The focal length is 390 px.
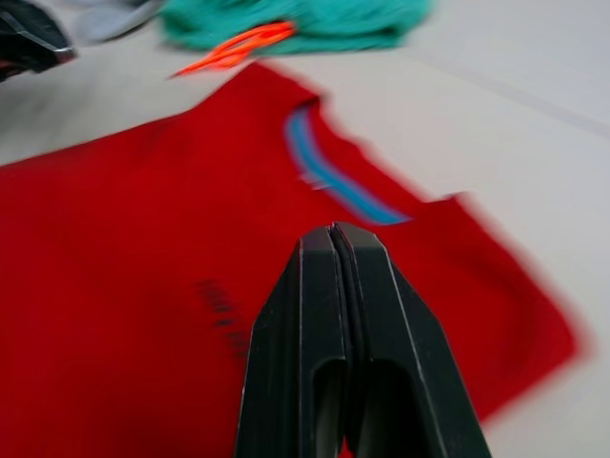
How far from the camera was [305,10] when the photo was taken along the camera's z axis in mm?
327

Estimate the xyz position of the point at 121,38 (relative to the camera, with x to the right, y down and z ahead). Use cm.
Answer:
(-17.8, -18.4, 37.0)

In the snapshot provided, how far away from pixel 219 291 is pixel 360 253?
0.247ft

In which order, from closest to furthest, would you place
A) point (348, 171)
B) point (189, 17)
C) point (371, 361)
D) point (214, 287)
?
point (371, 361) → point (214, 287) → point (348, 171) → point (189, 17)

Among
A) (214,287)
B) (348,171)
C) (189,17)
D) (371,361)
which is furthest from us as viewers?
(189,17)

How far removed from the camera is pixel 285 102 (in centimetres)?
24.5

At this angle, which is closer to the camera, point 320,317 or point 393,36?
point 320,317

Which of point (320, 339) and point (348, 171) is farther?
point (348, 171)

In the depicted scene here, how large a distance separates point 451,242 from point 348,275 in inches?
4.42

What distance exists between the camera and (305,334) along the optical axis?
0.058m

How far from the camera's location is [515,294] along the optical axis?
14.9 cm

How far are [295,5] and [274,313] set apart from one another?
0.335m

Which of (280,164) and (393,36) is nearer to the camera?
(280,164)

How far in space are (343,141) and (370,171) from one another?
0.031m

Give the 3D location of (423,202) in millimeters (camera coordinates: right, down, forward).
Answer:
(58, -13, 190)

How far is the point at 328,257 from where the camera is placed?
0.072m

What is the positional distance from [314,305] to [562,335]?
12.2cm

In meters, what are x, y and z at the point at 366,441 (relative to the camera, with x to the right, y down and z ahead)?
(0.010, 0.034, 0.062)

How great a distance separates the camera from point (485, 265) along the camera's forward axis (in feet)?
0.516

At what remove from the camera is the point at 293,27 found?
0.321m

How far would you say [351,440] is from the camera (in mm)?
64

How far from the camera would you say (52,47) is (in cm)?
18.4

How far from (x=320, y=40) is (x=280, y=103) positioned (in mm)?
117
